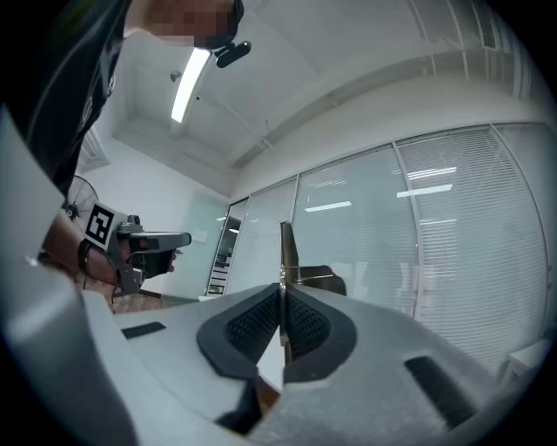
Compare the depth of the spot at x=219, y=229 and the spot at x=365, y=153; which is closer to the camera?
[1] the spot at x=365, y=153
[2] the spot at x=219, y=229
-> 1
Compare the depth of the spot at x=215, y=217 and the spot at x=303, y=133; which is closer to the camera?
[1] the spot at x=303, y=133
[2] the spot at x=215, y=217
-> 1
Estimate the camera's range to the spot at x=194, y=240.
[1] 1.43 m
[2] 2.38 m
-> 2
